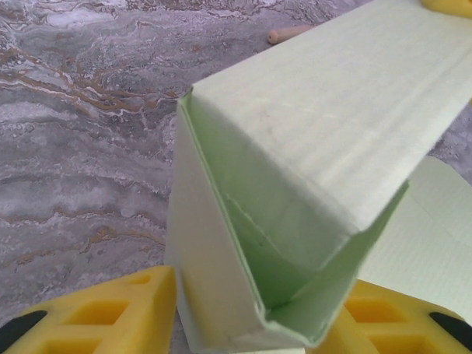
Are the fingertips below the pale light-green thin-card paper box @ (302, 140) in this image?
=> Yes
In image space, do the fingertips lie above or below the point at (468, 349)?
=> Above
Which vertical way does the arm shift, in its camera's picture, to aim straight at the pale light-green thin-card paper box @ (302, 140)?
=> Up
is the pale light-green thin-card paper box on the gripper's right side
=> Yes
